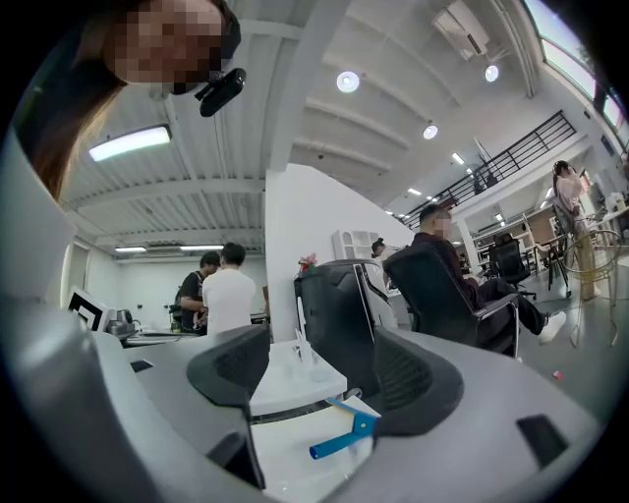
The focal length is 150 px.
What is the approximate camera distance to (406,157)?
539.5 cm

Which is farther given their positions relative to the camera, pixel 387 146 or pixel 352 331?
pixel 387 146

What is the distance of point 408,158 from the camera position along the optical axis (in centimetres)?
532.0

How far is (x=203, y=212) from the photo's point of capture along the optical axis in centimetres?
264.0

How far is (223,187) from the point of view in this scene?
6.326 feet

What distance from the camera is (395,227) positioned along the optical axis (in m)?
3.776

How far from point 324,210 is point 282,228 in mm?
1608

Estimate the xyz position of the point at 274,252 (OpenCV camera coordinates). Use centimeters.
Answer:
(-42.4, -0.7, 148.1)

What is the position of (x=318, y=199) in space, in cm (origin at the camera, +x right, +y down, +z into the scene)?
(5.0, -112.9, 302.4)

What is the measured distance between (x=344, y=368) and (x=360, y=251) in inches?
84.24

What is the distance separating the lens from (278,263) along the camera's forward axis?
1.462m

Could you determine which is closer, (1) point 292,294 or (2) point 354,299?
(2) point 354,299

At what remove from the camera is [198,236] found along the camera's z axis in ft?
10.337

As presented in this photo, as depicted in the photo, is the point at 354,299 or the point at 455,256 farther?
the point at 354,299

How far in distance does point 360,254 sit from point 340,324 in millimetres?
1892

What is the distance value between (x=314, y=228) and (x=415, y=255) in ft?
7.496

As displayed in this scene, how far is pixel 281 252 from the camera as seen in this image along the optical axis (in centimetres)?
151.4

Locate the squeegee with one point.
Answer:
[339,443]
